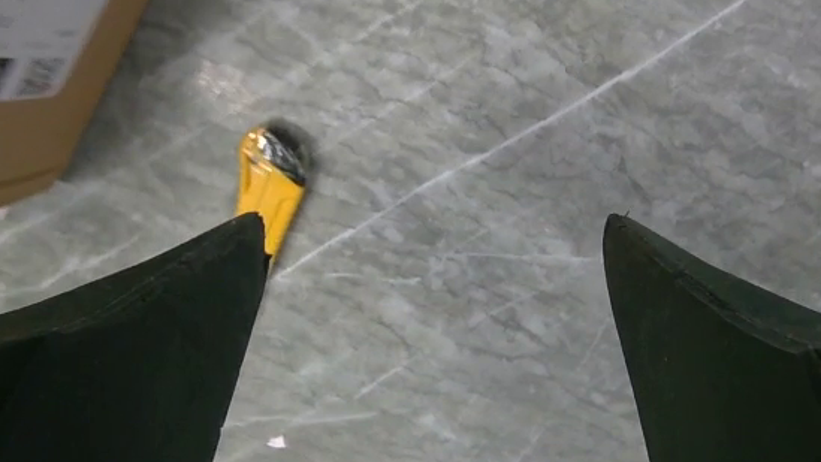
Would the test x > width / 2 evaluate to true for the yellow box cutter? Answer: no
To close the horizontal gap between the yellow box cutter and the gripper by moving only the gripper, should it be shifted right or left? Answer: left
